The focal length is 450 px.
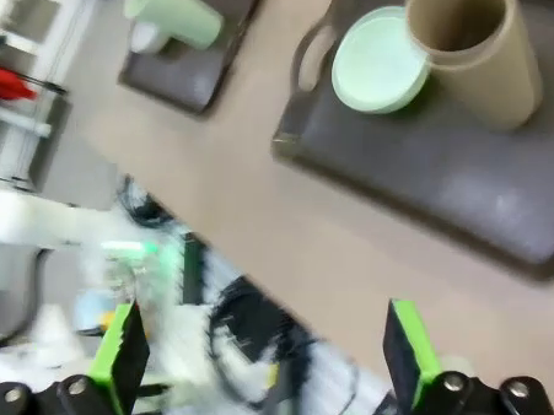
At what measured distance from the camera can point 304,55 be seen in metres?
0.572

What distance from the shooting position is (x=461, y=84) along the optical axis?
0.315 meters

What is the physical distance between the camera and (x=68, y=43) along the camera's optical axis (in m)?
3.663

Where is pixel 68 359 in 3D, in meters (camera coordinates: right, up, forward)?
(-0.537, -0.402, 1.028)

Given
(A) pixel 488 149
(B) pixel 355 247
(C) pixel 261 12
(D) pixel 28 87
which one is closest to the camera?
(A) pixel 488 149

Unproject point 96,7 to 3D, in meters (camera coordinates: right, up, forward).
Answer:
(-1.700, 1.876, 3.675)

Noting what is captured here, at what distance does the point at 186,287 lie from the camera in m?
0.870

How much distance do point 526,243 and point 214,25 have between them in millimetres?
608

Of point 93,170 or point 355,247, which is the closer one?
point 355,247

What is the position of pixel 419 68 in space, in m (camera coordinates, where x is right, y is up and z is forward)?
(0.145, 0.139, 0.418)

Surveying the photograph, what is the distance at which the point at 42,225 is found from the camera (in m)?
0.835

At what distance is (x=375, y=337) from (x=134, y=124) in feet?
2.169

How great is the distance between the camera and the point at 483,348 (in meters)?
0.384

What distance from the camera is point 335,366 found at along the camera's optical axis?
0.642 meters

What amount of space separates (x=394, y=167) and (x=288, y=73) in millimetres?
232

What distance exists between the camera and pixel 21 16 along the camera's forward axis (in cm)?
327.3

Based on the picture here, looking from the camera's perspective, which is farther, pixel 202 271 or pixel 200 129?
pixel 202 271

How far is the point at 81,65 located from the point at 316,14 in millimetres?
3565

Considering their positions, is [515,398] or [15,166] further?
[15,166]

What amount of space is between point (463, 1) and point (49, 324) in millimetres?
1258

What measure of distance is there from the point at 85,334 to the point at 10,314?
3.228 m

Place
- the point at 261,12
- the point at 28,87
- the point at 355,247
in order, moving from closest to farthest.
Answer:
the point at 355,247, the point at 261,12, the point at 28,87

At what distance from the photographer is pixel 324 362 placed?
0.655 m
